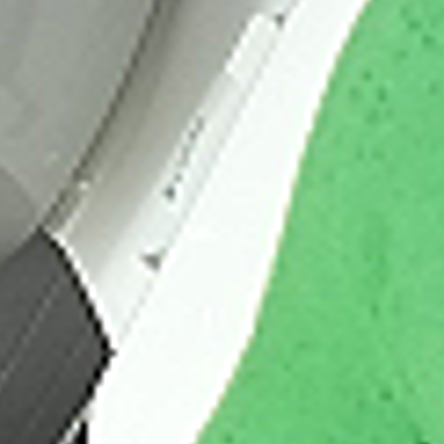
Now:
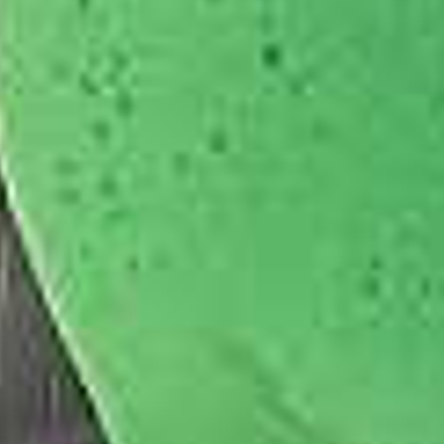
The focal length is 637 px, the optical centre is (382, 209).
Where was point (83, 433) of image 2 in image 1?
out of view
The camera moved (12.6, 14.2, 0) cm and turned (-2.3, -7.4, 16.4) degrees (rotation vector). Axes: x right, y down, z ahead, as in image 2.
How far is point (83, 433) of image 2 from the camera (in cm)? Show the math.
Match in image 1: out of view, so can't triangulate
Depth by eye ≈ 90.8 cm
